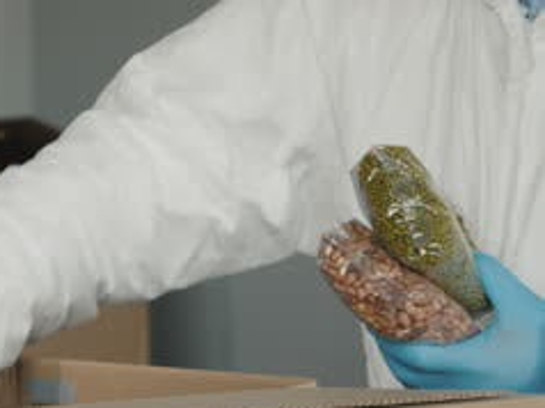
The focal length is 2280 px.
The distance between the lens and the clear plastic packaging at x=420, y=223 is one hundred eighty-one centimetres.
